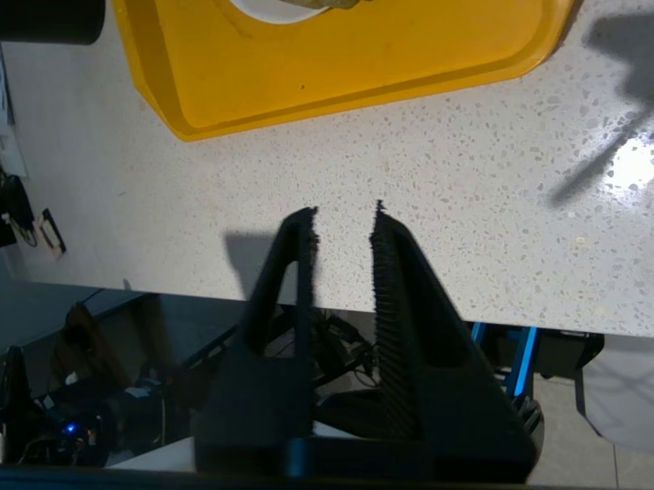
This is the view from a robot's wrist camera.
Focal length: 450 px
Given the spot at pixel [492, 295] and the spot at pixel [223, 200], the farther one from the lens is the spot at pixel [223, 200].
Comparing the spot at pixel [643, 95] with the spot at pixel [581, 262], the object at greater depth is the spot at pixel [581, 262].
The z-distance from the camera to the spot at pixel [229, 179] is 46.5cm.
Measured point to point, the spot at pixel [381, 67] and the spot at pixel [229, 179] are 20.8cm apart.
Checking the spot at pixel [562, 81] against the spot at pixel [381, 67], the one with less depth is the spot at pixel [562, 81].
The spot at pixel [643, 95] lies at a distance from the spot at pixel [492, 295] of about 14.9cm.
